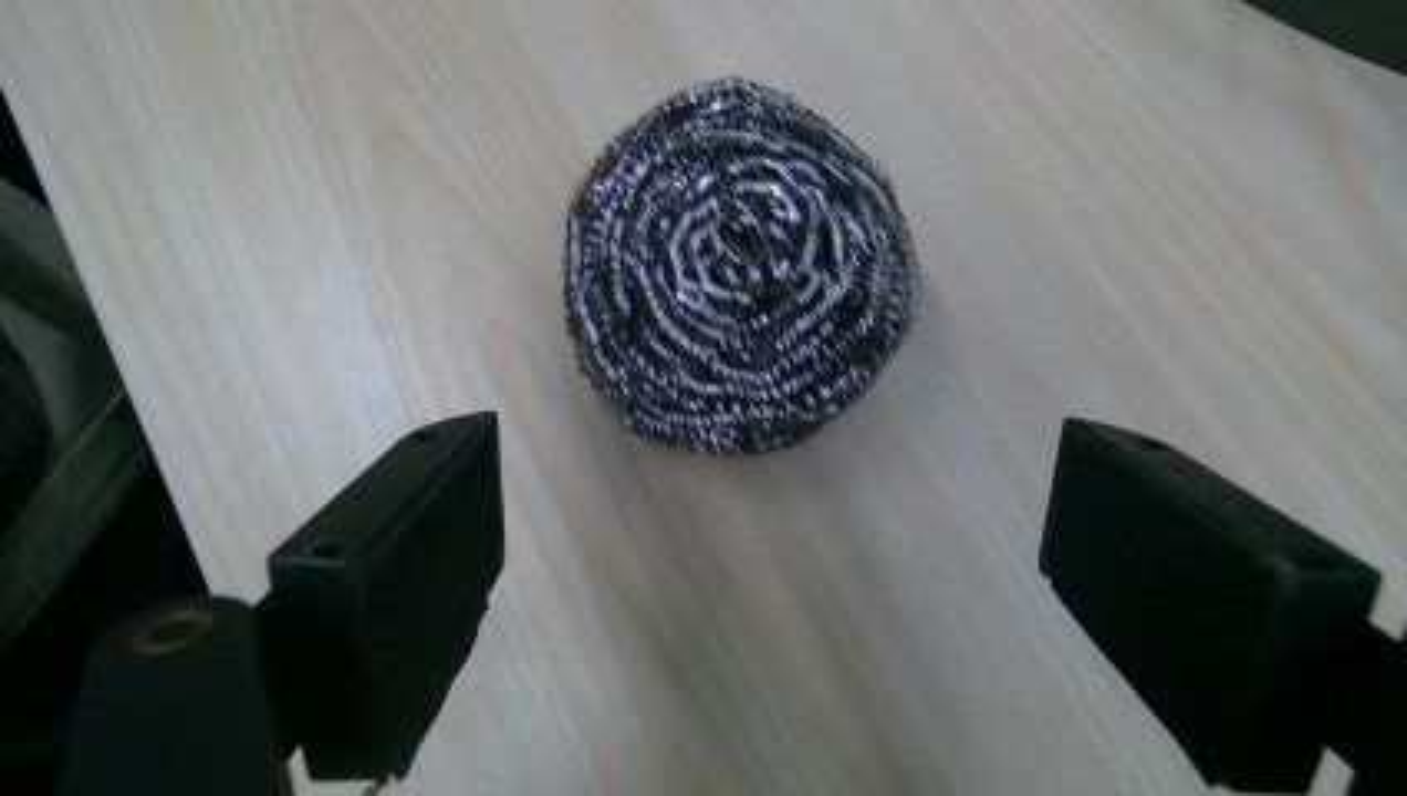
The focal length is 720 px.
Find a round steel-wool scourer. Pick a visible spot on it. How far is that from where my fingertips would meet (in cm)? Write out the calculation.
Where the fingertips would meet: pixel (759, 439), depth ≈ 11.2 cm
Round steel-wool scourer: pixel (741, 263), depth ≈ 11.3 cm
Forward = object depth - fingertip depth = 11.3 - 11.2 = 0.1 cm
Right of the fingertips ≈ -0.3 cm
Down from the fingertips ≈ -2.7 cm
Total distance = √(forward² + right² + down²) = √(0.1² + (-0.3)² + (-2.7)²) = 2.7 cm
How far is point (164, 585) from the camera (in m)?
0.23
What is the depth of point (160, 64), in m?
0.16
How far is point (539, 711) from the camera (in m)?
0.14
